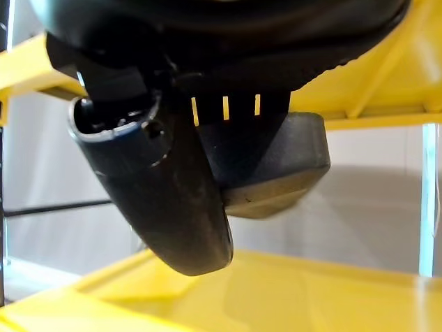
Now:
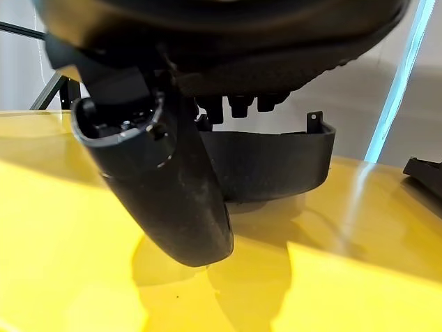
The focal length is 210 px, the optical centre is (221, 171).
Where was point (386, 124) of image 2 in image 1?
[430, 219]
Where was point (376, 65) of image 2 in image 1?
[403, 173]
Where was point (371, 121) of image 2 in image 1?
[414, 217]
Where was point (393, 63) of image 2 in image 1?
[418, 169]
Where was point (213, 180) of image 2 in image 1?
on the gripper
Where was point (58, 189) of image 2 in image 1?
out of view
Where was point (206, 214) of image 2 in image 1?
on the gripper
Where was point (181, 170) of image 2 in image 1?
on the gripper
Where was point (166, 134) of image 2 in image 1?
on the gripper
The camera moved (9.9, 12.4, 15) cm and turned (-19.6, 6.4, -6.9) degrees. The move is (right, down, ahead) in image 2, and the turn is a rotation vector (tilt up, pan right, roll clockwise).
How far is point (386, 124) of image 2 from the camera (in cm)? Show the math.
Same point in image 1: (430, 219)
Lens distortion: small
Corrected for the turn = (430, 219) rotated by (19.6, -6.4, 6.9) degrees = (380, 166)
Parallax in y = 166 - 124 = 42 px
Pixels from centre = 166 - 171 = -5 px
Depth = (focal length * move down - pixels from centre * move ahead) / parallax = (210 * 12.4 - (-5) * 15) / 42 = (2604 - (-75)) / 42 = 2679 / 42 = 63.8 cm
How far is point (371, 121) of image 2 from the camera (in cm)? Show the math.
Same point in image 1: (414, 217)
Lens distortion: small
Corrected for the turn = (414, 217) rotated by (19.6, -6.4, 6.9) degrees = (368, 163)
Parallax in y = 163 - 121 = 42 px
Pixels from centre = 163 - 171 = -8 px
Depth = (focal length * move down - pixels from centre * move ahead) / parallax = (210 * 12.4 - (-8) * 15) / 42 = (2604 - (-120)) / 42 = 2724 / 42 = 64.9 cm
